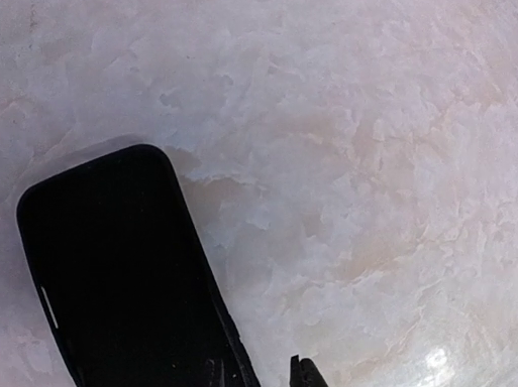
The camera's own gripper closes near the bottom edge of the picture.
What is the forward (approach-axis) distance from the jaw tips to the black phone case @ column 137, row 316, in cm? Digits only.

4.4

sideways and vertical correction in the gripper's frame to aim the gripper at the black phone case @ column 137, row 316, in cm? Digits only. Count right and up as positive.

[-5.1, -2.3]

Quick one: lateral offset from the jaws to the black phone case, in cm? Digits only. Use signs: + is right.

-5.1

